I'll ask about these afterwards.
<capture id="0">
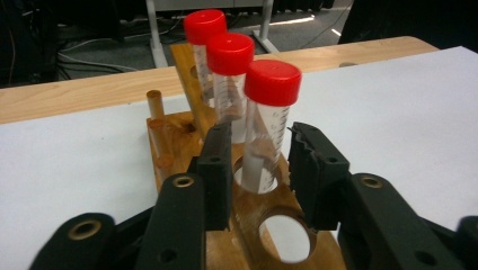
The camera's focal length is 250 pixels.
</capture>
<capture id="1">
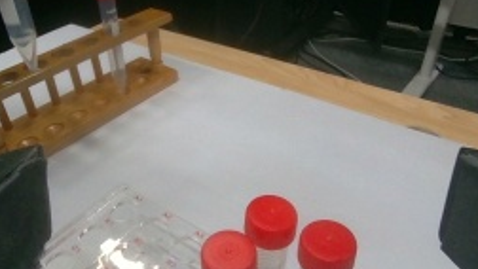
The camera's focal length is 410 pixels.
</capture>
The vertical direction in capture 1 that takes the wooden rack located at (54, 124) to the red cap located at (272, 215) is down.
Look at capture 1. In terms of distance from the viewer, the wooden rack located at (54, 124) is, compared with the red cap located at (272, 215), farther.
